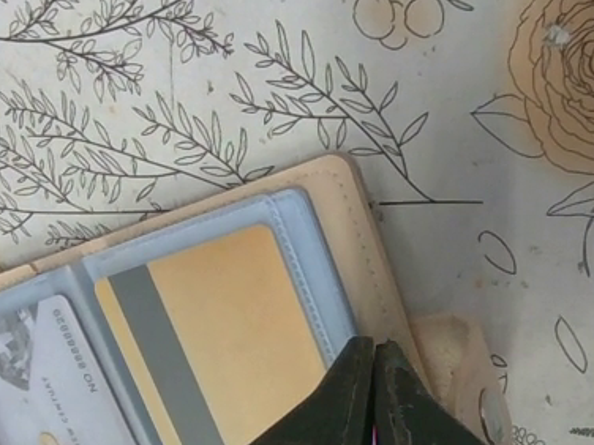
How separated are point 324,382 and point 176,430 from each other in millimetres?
80

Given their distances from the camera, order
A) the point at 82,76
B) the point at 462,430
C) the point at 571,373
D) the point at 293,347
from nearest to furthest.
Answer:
the point at 462,430, the point at 571,373, the point at 293,347, the point at 82,76

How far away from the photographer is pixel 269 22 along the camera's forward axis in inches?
5.96

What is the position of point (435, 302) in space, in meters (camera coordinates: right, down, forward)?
(0.031, 0.018, 0.148)

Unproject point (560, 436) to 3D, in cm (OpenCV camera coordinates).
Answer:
(5.8, 4.7, 14.1)

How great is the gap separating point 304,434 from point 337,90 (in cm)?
8.1

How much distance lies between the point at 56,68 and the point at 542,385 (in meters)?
0.141

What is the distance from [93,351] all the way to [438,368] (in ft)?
0.307

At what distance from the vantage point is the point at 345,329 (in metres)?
0.152

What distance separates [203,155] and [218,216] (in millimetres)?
17

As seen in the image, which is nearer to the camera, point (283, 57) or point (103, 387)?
point (283, 57)

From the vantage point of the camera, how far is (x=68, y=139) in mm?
186

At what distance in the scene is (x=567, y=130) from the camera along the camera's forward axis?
0.127m

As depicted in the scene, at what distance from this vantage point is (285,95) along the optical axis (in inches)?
6.05

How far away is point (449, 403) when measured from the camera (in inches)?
5.91

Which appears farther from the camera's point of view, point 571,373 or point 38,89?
point 38,89

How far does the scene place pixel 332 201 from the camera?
0.501 ft

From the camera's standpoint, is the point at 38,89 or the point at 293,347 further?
the point at 38,89

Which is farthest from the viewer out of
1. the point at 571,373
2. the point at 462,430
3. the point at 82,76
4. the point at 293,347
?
the point at 82,76

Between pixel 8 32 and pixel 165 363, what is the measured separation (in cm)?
9.3

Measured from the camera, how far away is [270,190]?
156 millimetres

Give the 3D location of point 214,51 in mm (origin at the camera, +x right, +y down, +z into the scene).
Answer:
(-18, -38, 159)

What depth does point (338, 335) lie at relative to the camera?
0.499 feet
